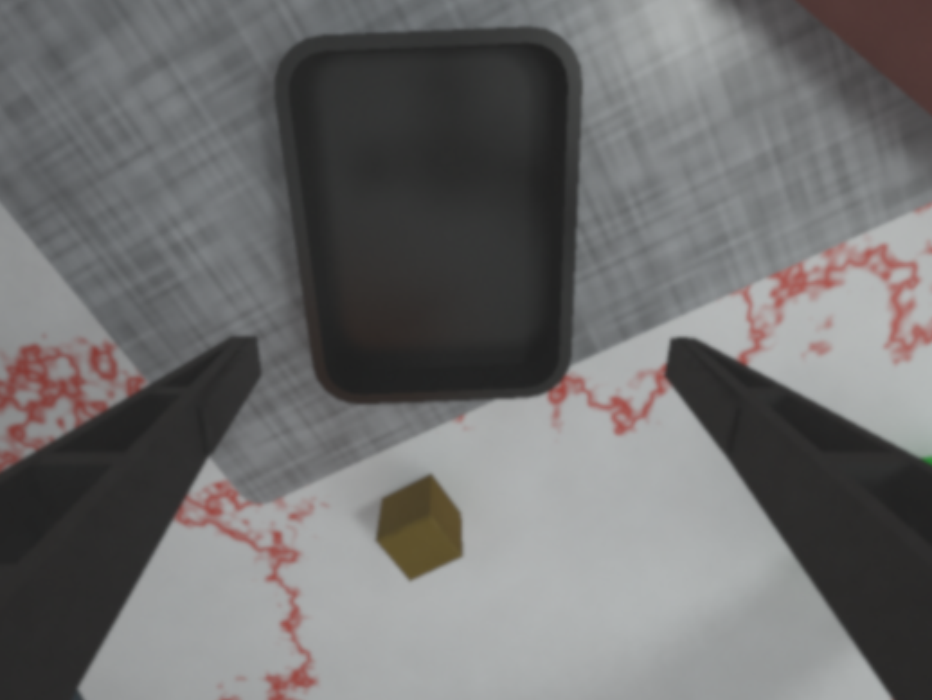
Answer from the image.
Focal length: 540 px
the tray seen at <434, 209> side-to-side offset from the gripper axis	Left 1 centimeter
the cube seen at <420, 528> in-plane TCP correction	Left 2 centimeters, down 14 centimeters
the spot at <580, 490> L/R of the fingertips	Right
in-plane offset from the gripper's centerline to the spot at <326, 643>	Left 8 centimeters, down 27 centimeters
